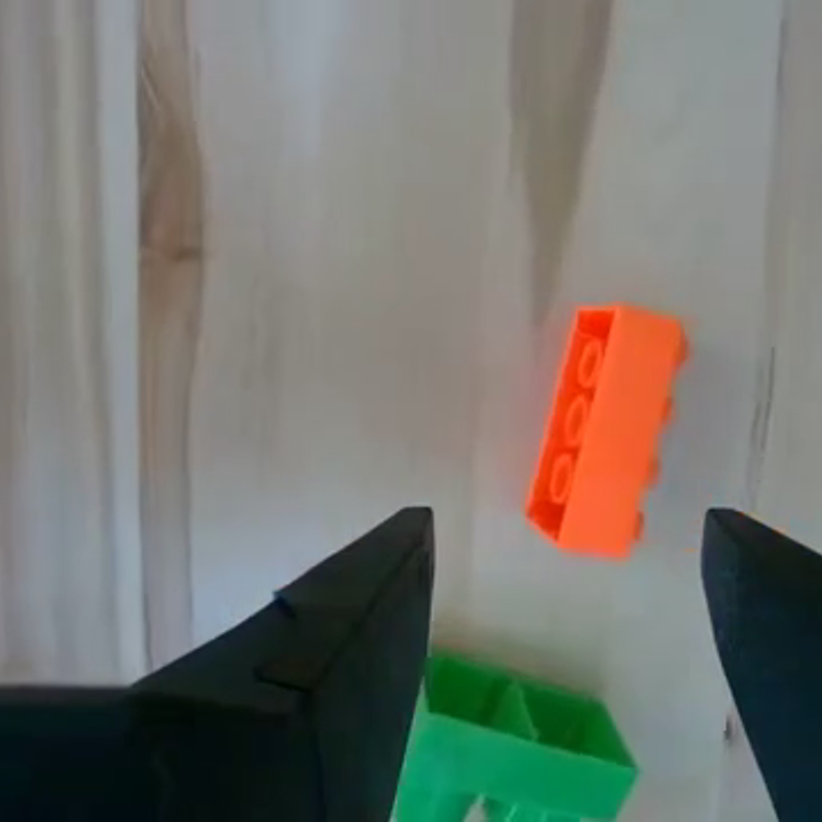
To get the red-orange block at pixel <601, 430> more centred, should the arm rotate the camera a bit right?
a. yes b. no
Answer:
a
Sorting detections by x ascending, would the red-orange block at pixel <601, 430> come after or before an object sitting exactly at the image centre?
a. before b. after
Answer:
b
